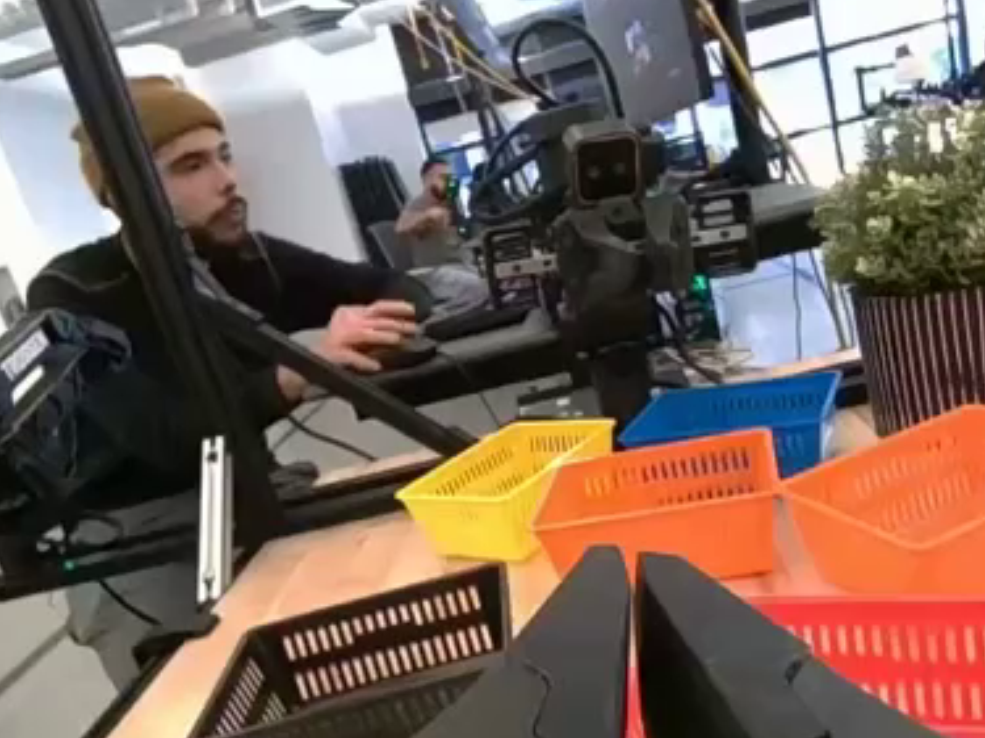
Operator: Between the black basket at [348, 663] and the red basket at [949, 657], which lies closer to the gripper fingers?
Robot: red basket
Operator: For alignment with the orange basket at [973, 539], what lateral step should the arm take, in millimetres?
Robot: 185 right
Operator: how much further does the gripper need to advance to be level with the orange basket at [973, 539]
(Unit: millimetres) Just the number.
Robot: 265
